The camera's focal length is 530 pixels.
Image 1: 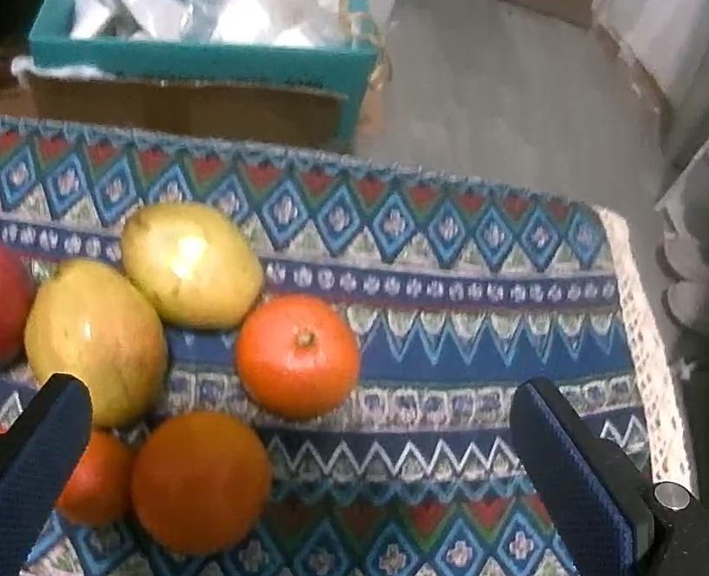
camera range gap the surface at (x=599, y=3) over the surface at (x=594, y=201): 45 centimetres
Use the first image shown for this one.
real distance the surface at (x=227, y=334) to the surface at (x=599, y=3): 179 centimetres
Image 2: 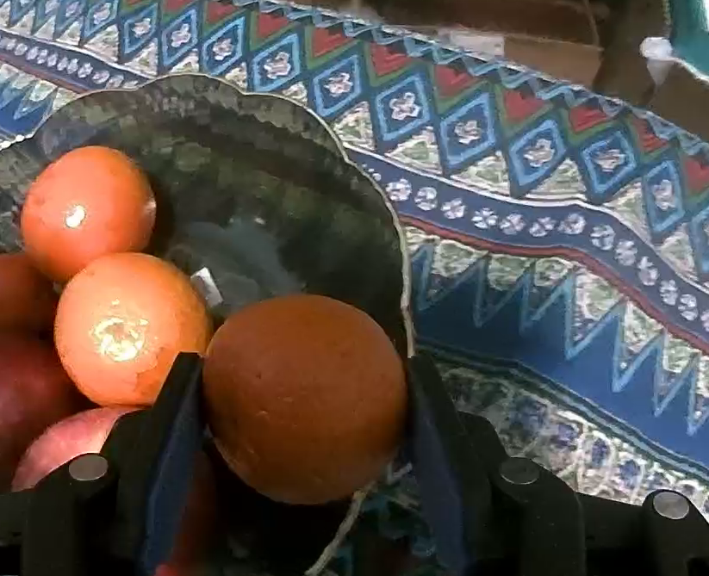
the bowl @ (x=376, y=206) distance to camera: 19 centimetres
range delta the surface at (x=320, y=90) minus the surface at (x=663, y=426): 7 centimetres
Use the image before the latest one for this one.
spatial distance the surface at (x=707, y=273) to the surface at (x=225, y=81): 100 centimetres
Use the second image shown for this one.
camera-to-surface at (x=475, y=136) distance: 24 centimetres
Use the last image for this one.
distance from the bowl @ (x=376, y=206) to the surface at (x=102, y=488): 14 centimetres
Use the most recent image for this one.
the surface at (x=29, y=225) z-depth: 20 centimetres
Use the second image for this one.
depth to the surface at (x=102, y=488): 7 centimetres
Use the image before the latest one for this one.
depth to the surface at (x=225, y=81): 47 centimetres
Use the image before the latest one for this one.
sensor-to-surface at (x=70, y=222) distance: 29 centimetres
